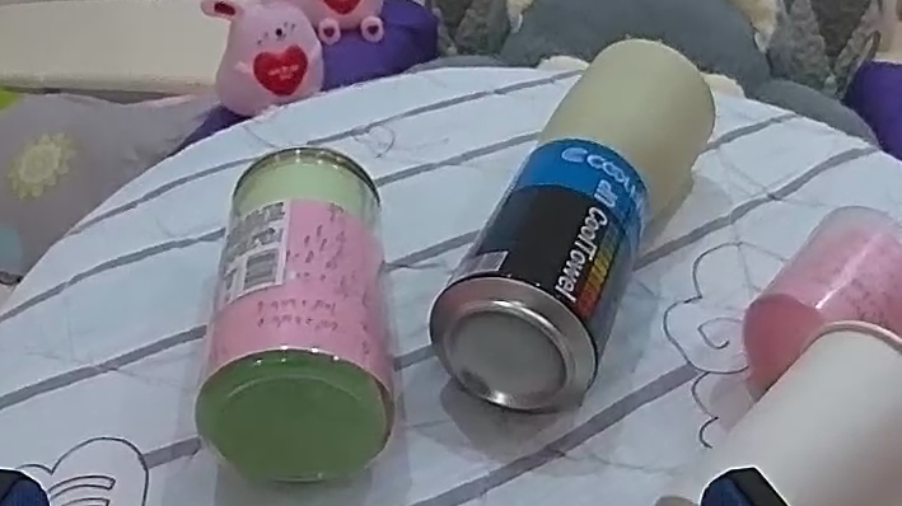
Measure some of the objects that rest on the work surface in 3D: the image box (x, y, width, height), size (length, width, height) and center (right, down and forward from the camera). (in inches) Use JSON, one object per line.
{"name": "green pink canister", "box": [196, 147, 198, 335], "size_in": [5.2, 2.5, 2.5], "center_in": [-2.2, 0.8, 11.8]}

